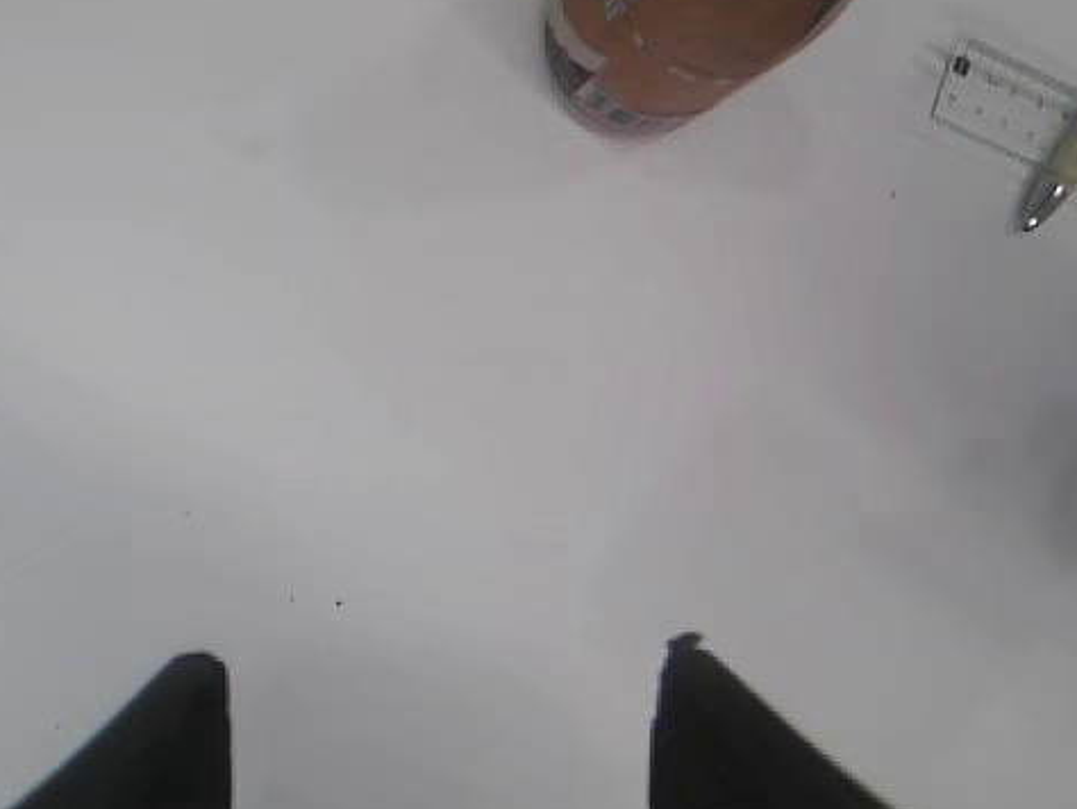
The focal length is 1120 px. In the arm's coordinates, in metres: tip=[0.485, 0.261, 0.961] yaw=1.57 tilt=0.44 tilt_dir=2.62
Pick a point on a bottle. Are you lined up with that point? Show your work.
Bottle: at (662, 19)
Spot straight below the gripper: (272, 553)
Gap right in the picture ~ 0.082 m
Gap up in the picture ~ 0.132 m
Picture right, in the arm's axes = (cos(yaw), sin(yaw)) = (cos(1.57), sin(1.57)) = (0.001, 1.000)
Picture up, in the arm's axes = (-sin(yaw), cos(yaw)) = (-1.000, 0.001)
Move = gap right * picture right + gap up * picture up = 0.082 * (0.001, 1.000) + 0.132 * (-1.000, 0.001) = (-0.132, 0.082) m
New position = tip + move = (0.485, 0.261) + (-0.132, 0.082) = (0.353, 0.343) m
Distance to move = sqrt((-0.132)**2 + 0.082**2) = 0.155 m
Lined up (within 0.02 m)? 0.155 >= 0.02, so no
